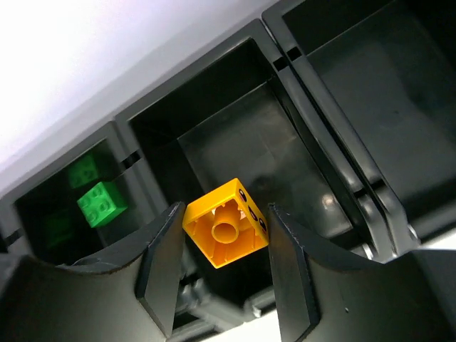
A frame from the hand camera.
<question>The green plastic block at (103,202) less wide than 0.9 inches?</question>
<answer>Nope</answer>
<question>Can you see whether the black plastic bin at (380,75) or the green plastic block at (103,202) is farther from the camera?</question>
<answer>green plastic block</answer>
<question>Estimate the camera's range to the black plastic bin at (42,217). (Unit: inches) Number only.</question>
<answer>9.2</answer>
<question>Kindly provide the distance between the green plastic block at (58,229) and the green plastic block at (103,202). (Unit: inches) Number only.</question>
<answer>1.7</answer>
